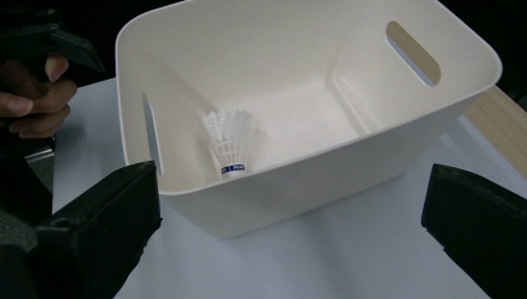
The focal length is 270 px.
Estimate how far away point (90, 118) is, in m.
0.366
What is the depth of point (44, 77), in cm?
24.2
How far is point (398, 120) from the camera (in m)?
0.297
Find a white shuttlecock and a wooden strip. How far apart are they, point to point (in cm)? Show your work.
White shuttlecock: at (229, 128), depth ≈ 31.0 cm
Wooden strip: at (495, 113), depth ≈ 36.8 cm
Offset across the image ≈ 35.8 cm
Depth offset = 36.8 − 31.0 = 5.8 cm
Straight-line distance = √(offset across the image² + depth offset²) = √(35.8² + 5.8²) = 36.3 cm
